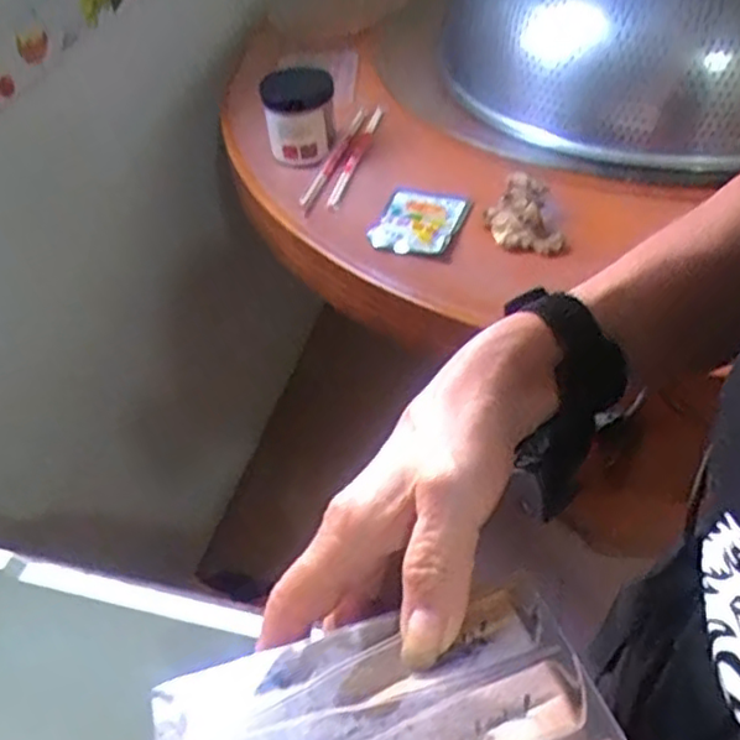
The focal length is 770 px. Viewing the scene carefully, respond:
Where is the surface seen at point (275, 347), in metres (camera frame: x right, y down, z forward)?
(-0.213, -0.052, 1.746)

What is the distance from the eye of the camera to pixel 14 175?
35.41 inches

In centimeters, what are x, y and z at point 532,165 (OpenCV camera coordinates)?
(18.5, -23.3, 88.2)

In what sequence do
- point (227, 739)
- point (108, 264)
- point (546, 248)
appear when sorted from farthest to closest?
point (108, 264)
point (546, 248)
point (227, 739)

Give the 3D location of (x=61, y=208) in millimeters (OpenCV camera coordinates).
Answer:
(-422, -221, 1060)

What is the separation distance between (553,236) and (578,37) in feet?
2.41

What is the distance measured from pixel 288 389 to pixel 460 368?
1505mm

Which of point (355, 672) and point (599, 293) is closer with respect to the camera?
point (355, 672)

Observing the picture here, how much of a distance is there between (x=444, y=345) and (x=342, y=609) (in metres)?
1.08

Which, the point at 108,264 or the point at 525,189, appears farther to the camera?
the point at 108,264

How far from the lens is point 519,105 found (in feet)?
3.13

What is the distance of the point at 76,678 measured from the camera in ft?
1.50

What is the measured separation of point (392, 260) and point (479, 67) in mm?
430

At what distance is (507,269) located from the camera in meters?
0.79

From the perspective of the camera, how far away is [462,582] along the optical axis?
0.881ft

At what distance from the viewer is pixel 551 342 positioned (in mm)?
328

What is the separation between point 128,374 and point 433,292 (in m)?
0.74

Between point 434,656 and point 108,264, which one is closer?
point 434,656

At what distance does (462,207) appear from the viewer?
0.88 meters

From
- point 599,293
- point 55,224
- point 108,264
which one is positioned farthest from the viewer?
point 108,264

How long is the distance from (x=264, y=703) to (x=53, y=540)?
111.5cm

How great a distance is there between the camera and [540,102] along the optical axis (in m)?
0.91

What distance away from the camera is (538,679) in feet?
0.83
